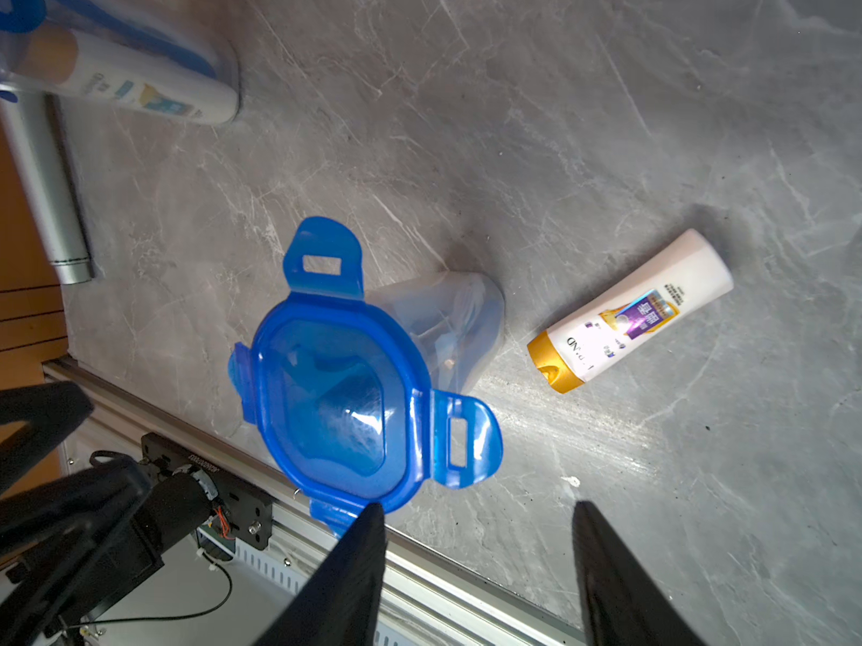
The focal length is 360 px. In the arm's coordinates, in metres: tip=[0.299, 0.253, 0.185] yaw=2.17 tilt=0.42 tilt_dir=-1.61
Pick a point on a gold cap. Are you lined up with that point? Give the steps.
Gold cap: at (546, 357)
Going straight down, the gripper lands at: (510, 458)
Error right in the picture ≈ -0.008 m (as if seen from straight overhead; perspective puts the point's pixel right of the landing spot)
Error up in the picture ≈ -0.007 m (as if seen from straight overhead; perspective puts the point's pixel above the landing spot)
Picture right, in the arm's axes = (cos(yaw), sin(yaw)) = (cos(2.17), sin(2.17)) = (-0.564, 0.826)
Picture up, in the arm's axes = (-sin(yaw), cos(yaw)) = (-0.826, -0.564)
Move = error right · picture right + error up · picture up = -0.008 · (-0.564, 0.826) + (-0.007) · (-0.826, -0.564) = (0.010, -0.003) m
Goal = tip + move = (0.299, 0.253) + (0.010, -0.003) = (0.309, 0.250) m
Distance to move = √(0.010² + (-0.003)²) = 0.010 m
Lined up (within 0.02 m)? 0.010 < 0.02, so yes
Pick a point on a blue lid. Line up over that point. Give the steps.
Blue lid: at (345, 407)
Going straight down, the gripper lands at: (510, 458)
Error right in the picture ≈ -0.062 m
Error up in the picture ≈ 0.008 m
Picture right, in the arm's axes = (cos(yaw), sin(yaw)) = (cos(2.17), sin(2.17)) = (-0.564, 0.826)
Picture up, in the arm's axes = (-sin(yaw), cos(yaw)) = (-0.826, -0.564)
Move = error right · picture right + error up · picture up = -0.062 · (-0.564, 0.826) + 0.008 · (-0.826, -0.564) = (0.028, -0.056) m
Goal = tip + move = (0.299, 0.253) + (0.028, -0.056) = (0.327, 0.197) m
Distance to move = √(0.028² + (-0.056)²) = 0.063 m
Lined up before the move (within 0.02 m)? 0.063 ≥ 0.02, so no
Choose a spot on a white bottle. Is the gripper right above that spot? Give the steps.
White bottle: at (686, 276)
Going straight down, the gripper lands at: (510, 458)
Error right in the picture ≈ 0.066 m
Error up in the picture ≈ 0.047 m
Picture right, in the arm's axes = (cos(yaw), sin(yaw)) = (cos(2.17), sin(2.17)) = (-0.564, 0.826)
Picture up, in the arm's axes = (-sin(yaw), cos(yaw)) = (-0.826, -0.564)
Move = error right · picture right + error up · picture up = 0.066 · (-0.564, 0.826) + 0.047 · (-0.826, -0.564) = (-0.076, 0.028) m
Goal = tip + move = (0.299, 0.253) + (-0.076, 0.028) = (0.223, 0.281) m
Distance to move = √((-0.076)² + 0.028²) = 0.081 m
Lined up (within 0.02 m)? 0.081 ≥ 0.02, so no
